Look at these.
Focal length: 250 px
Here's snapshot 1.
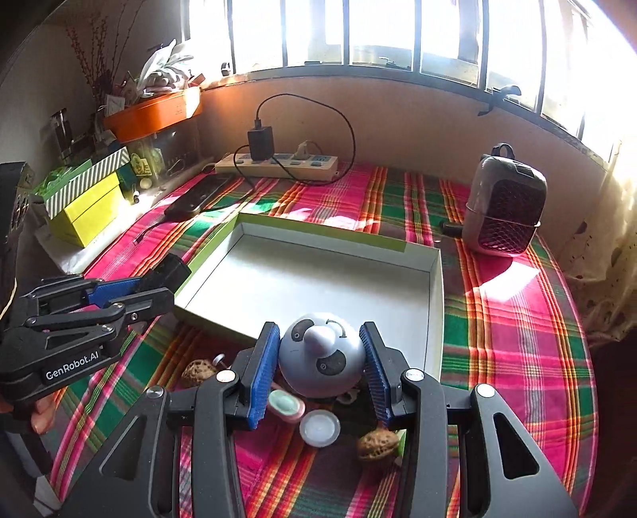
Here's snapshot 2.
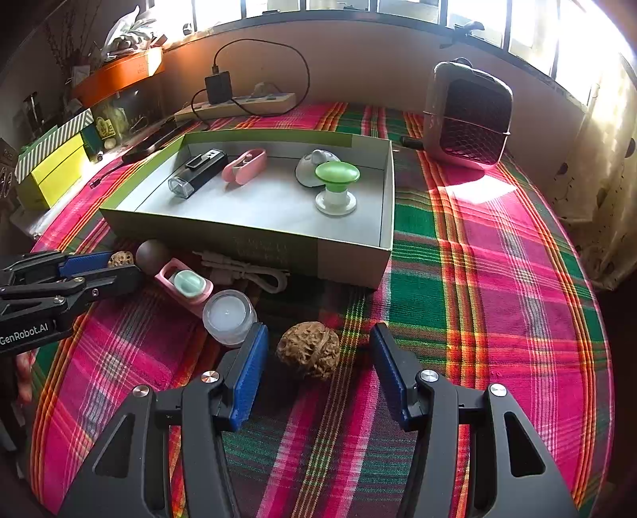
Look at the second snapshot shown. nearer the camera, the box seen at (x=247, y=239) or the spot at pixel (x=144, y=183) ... box seen at (x=247, y=239)
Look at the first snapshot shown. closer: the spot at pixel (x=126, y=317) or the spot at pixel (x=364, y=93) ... spot at pixel (x=126, y=317)
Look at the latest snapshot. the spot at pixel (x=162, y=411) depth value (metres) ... 0.06
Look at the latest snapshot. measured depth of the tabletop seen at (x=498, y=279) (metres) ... 0.15
